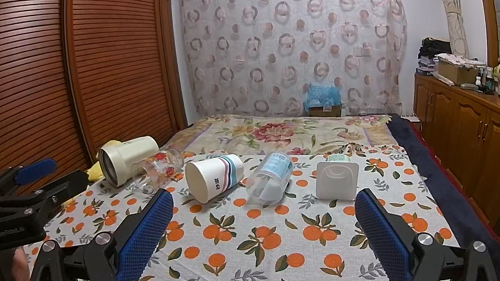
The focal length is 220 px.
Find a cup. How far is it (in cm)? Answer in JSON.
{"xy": [211, 176], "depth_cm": 33.3}
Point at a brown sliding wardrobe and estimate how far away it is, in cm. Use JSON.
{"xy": [76, 63], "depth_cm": 69.6}
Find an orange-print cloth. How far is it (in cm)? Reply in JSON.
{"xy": [239, 278], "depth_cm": 21.0}
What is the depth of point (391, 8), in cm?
167.6
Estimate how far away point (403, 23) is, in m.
1.697
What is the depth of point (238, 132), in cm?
141.0
